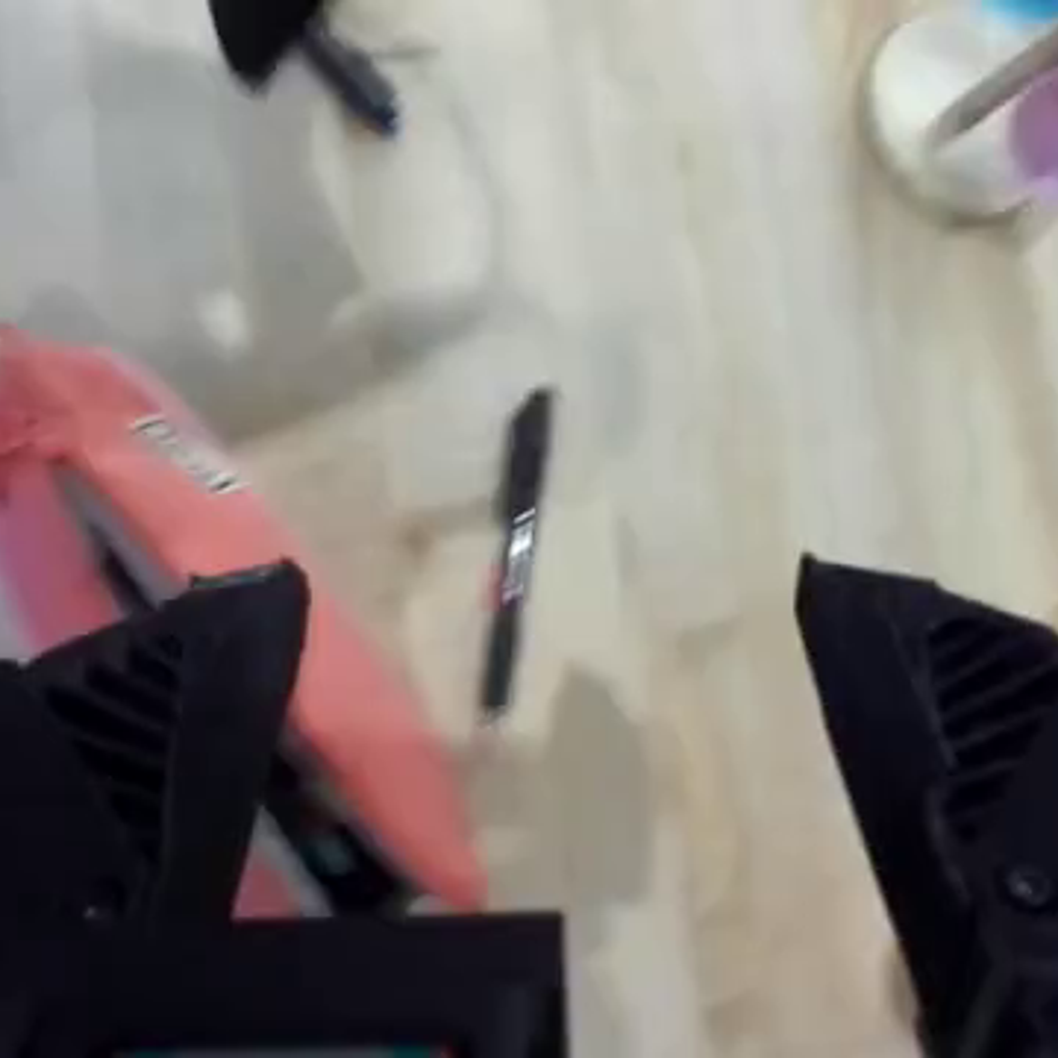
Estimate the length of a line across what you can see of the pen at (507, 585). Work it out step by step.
Real span ≈ 12.7 cm
Edge pixels: (488, 718), (535, 393)
Apparent span = √((535 − 488)² + (718 − 393)²) = 328 px
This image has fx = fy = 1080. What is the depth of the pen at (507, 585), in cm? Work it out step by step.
Distance from the camera = focal length × real span ÷ apparent span = 1080 × 12.7 ÷ 328 = 41.8 cm
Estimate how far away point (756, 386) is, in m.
0.46
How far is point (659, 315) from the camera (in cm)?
45.3
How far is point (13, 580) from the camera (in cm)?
32.0
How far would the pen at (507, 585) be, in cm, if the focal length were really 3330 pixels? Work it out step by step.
Distance from the camera = focal length × real span ÷ apparent span = 3330 × 12.7 ÷ 328 = 128.9 cm
